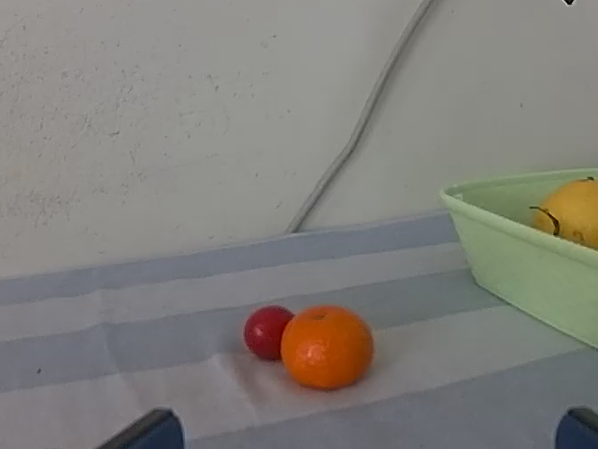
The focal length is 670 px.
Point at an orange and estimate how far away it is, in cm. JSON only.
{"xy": [326, 349], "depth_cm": 26.3}
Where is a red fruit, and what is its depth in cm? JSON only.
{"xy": [266, 325], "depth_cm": 28.8}
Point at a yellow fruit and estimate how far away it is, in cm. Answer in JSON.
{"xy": [587, 212], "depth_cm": 34.9}
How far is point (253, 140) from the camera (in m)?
0.469
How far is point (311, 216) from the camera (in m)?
0.513
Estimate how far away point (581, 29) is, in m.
0.577
